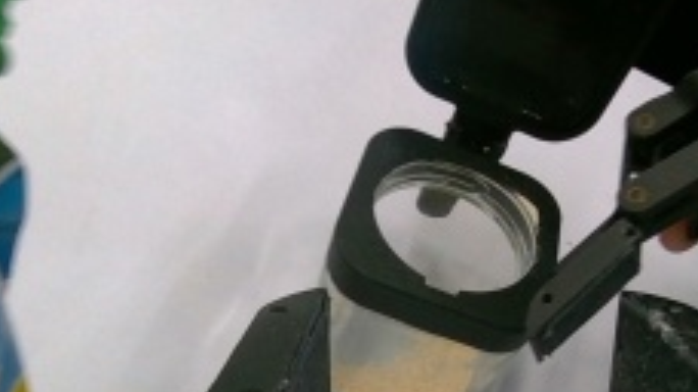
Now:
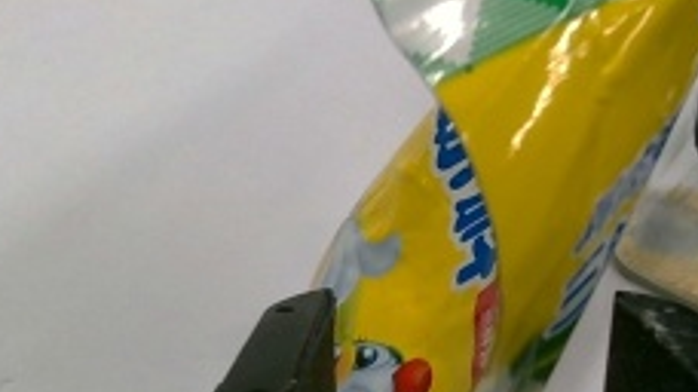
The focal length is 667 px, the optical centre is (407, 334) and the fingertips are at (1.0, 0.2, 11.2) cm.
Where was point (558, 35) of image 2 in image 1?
out of view
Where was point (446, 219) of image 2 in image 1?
out of view
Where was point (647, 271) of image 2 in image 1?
[343, 386]
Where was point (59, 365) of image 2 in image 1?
out of view
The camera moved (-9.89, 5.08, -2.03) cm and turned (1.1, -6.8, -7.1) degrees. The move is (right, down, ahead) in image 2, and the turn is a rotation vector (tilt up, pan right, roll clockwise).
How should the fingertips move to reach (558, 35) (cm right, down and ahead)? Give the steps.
Match in image 1: out of view, so can't triangulate
Estimated depth: about 9.4 cm
Right of the camera = (x - centre x) * depth / focal length = (558 - 407) * 9.4 / 667 = 2.1 cm
Down from the camera = (y - centre y) * depth / focal length = (35 - 334) * 9.4 / 667 = -4.2 cm
From the fingertips = (right, down, depth) - fingertips = (2.1, -4.2, 9.4) - (1.0, 0.2, 11.2) = (1.1, -4.4, -1.8) cm
Between the fingers? no
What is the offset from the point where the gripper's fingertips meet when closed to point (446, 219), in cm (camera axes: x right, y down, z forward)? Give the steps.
Match in image 1: out of view, so can't triangulate
Estimated depth: about 10.0 cm
Right of the camera = (x - centre x) * depth / focal length = (446 - 407) * 10.0 / 667 = 0.6 cm
Down from the camera = (y - centre y) * depth / focal length = (219 - 334) * 10.0 / 667 = -1.7 cm
From the fingertips = (right, down, depth) - fingertips = (0.6, -1.7, 10.0) - (1.0, 0.2, 11.2) = (-0.4, -1.9, -1.2) cm
Between the fingers? no
